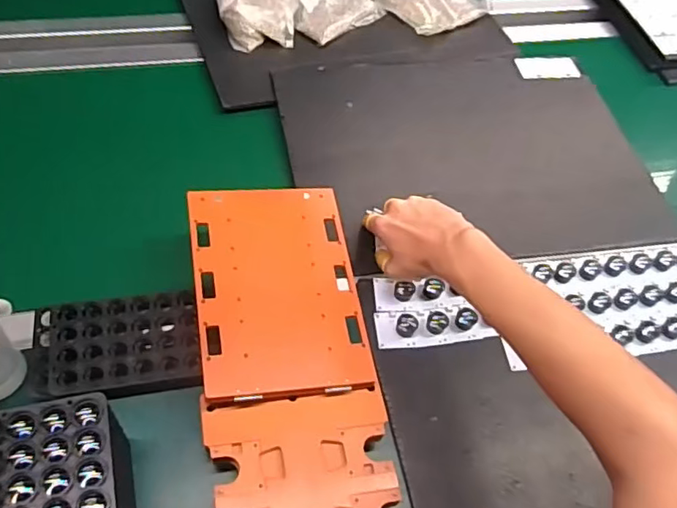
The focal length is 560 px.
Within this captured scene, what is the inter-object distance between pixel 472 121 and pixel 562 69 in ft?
0.65

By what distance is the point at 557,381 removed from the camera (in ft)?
1.34

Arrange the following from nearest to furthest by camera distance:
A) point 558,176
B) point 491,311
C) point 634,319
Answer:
1. point 491,311
2. point 634,319
3. point 558,176

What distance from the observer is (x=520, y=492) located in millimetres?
514

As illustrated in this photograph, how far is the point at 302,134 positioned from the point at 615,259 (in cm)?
41.9

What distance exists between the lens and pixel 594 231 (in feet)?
2.34

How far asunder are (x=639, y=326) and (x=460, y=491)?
28.7 centimetres

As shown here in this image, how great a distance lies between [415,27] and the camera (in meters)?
0.92

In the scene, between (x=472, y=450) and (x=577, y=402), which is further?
(x=472, y=450)

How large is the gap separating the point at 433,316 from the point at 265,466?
0.24 metres

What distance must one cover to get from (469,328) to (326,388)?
0.19 metres

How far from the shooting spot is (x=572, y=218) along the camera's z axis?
0.72 m

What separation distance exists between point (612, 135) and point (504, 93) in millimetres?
159

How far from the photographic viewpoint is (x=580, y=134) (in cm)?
82.5

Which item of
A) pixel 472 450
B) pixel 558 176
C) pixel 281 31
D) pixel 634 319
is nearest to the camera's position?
pixel 472 450

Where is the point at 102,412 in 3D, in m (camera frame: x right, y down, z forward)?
(-0.181, 0.122, 0.405)

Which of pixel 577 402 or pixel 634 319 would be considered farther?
pixel 634 319

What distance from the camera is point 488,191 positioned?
749 millimetres

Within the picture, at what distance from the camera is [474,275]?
19.50 inches

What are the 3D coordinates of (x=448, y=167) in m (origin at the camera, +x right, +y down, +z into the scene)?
(0.145, -0.111, 0.772)

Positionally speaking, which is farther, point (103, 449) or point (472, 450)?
point (472, 450)

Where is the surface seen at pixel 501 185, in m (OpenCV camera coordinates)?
(0.211, -0.085, 0.757)

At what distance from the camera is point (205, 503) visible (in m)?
0.47
